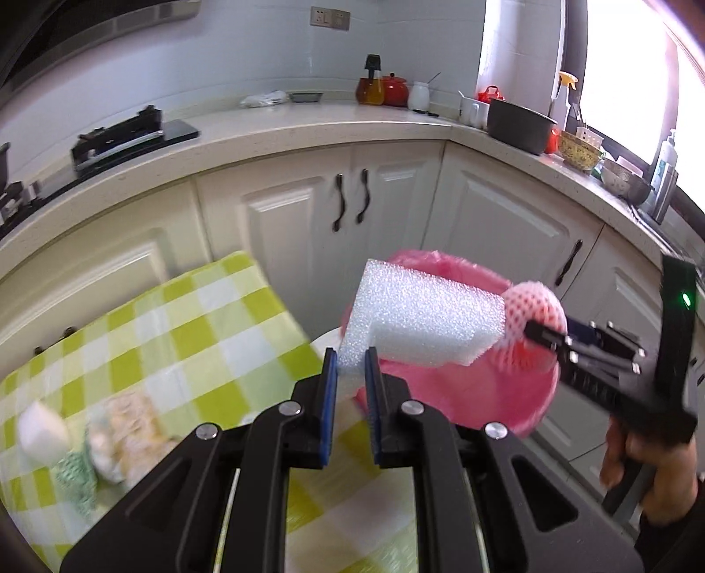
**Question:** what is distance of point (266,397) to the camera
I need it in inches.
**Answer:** Somewhere near 10.2 inches.

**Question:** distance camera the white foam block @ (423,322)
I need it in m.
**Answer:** Approximately 0.132 metres.

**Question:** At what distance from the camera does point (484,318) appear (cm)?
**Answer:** That's 13.5 centimetres.

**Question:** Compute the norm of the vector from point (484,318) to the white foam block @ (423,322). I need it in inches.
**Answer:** About 1.4 inches apart.

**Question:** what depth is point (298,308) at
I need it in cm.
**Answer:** The depth is 64.7 centimetres.

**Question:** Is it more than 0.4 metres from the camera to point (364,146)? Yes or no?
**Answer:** yes

